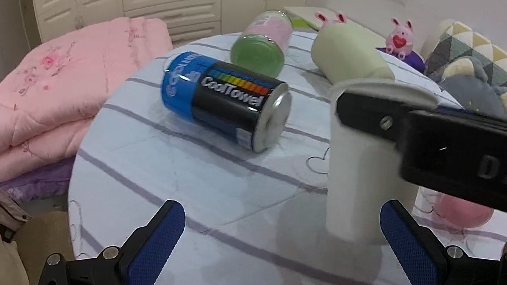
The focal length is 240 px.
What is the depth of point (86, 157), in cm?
17.5
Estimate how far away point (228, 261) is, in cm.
13.4
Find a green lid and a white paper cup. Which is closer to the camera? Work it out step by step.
Green lid: pixel (255, 53), depth ~ 26.4 cm
White paper cup: pixel (363, 164), depth ~ 11.0 cm
Depths: 11.0 < 26.4
Closer: white paper cup
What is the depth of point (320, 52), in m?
0.291
